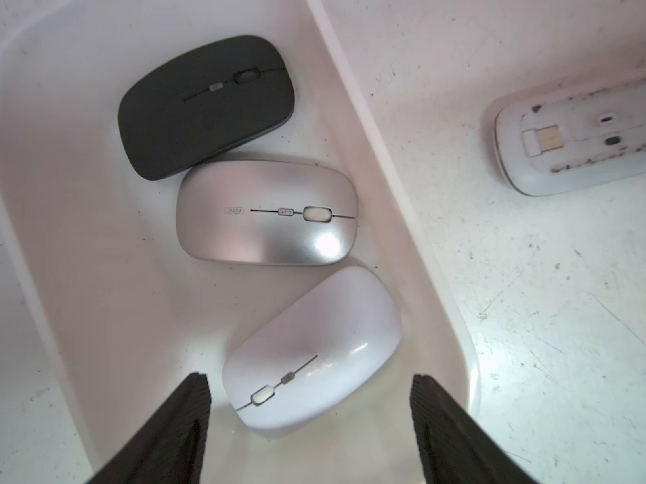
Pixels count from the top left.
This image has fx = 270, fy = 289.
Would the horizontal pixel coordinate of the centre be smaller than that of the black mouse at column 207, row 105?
no
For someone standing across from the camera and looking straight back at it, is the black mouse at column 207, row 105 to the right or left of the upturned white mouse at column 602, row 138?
right
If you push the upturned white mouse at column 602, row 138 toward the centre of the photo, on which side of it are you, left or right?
right
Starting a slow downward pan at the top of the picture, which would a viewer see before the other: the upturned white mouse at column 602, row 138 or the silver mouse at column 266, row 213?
the upturned white mouse
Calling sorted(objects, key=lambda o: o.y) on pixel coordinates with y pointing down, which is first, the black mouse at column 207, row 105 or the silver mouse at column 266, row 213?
the black mouse
